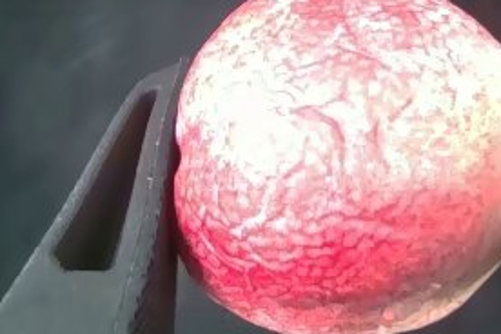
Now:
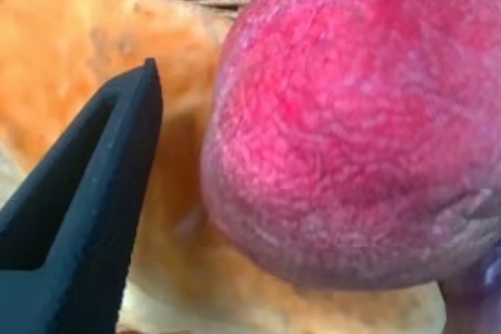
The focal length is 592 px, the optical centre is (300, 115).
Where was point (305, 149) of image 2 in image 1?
moved
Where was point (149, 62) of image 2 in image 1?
moved
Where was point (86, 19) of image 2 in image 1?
out of view
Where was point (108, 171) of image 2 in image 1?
on the gripper
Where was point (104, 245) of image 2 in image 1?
on the gripper
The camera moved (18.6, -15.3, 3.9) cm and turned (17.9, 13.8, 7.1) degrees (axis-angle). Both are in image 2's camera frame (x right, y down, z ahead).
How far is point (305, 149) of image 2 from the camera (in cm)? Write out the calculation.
Same point in image 1: it moved, so can't triangulate
Estimated depth ≈ 9.0 cm
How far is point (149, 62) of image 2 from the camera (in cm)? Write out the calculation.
Same point in image 1: it moved, so can't triangulate
Estimated depth ≈ 12.4 cm
